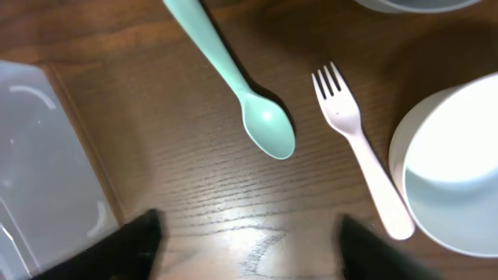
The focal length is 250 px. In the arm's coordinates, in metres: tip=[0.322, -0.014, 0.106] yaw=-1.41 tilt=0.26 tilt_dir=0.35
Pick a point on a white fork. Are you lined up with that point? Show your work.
White fork: at (338, 103)
Going straight down, the gripper lands at: (254, 156)
Error right in the image ≈ 0.064 m
Error up in the image ≈ 0.044 m
Image right, in the arm's axes = (cos(yaw), sin(yaw)) = (cos(-1.41), sin(-1.41)) = (0.160, -0.987)
Image up, in the arm's axes = (-sin(yaw), cos(yaw)) = (0.987, 0.160)
Move = error right * image right + error up * image up = 0.064 * (0.160, -0.987) + 0.044 * (0.987, 0.160) = (0.054, -0.056) m
New position = tip + move = (0.322, -0.014) + (0.054, -0.056) = (0.376, -0.070) m
Length of the move = sqrt(0.054^2 + (-0.056)^2) = 0.078 m
Lined up (within 0.02 m)? 0.078 >= 0.02, so no
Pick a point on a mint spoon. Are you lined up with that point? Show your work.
Mint spoon: at (265, 120)
Going straight down, the gripper lands at: (254, 156)
Error right in the image ≈ 0.009 m
Error up in the image ≈ 0.031 m
Image right, in the arm's axes = (cos(yaw), sin(yaw)) = (cos(-1.41), sin(-1.41)) = (0.160, -0.987)
Image up, in the arm's axes = (-sin(yaw), cos(yaw)) = (0.987, 0.160)
Move = error right * image right + error up * image up = 0.009 * (0.160, -0.987) + 0.031 * (0.987, 0.160) = (0.032, -0.004) m
New position = tip + move = (0.322, -0.014) + (0.032, -0.004) = (0.354, -0.018) m
Length of the move = sqrt(0.032^2 + (-0.004)^2) = 0.032 m
Lined up (within 0.02 m)? 0.032 >= 0.02, so no
